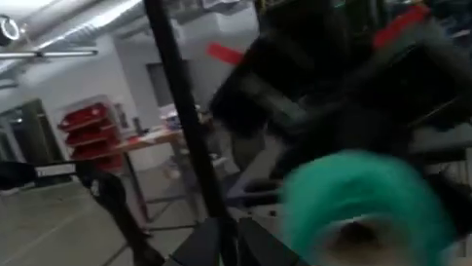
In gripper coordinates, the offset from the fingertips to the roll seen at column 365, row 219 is 5.2 centimetres to the right, 0.2 centimetres up and 0.4 centimetres forward.
